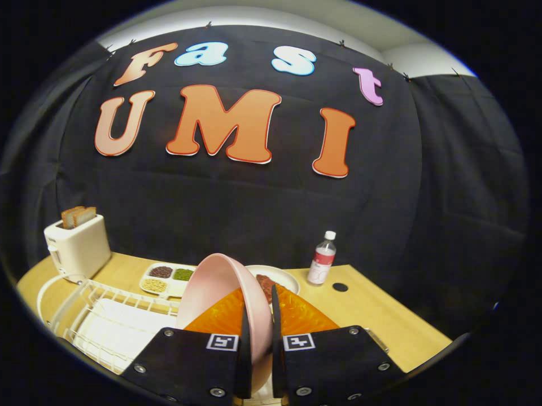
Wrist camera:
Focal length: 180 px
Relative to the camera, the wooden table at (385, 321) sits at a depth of 0.299 m.
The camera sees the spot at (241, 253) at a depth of 0.595 m.
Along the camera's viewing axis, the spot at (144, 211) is 0.513 m out.
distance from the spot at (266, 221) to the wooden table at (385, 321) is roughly 0.502 m
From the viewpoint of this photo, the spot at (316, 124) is 0.577 m away.
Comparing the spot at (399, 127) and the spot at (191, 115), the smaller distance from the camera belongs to the spot at (191, 115).
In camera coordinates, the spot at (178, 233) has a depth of 0.545 m.
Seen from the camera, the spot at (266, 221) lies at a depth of 0.594 m.
